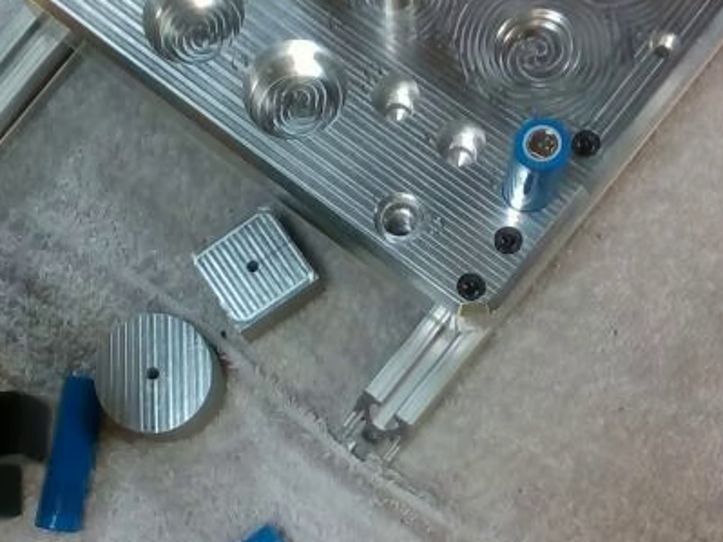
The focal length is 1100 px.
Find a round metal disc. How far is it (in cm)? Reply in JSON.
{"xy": [156, 377], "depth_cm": 44.4}
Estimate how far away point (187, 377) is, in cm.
44.2
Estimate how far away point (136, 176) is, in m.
0.49
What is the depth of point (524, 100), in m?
0.41
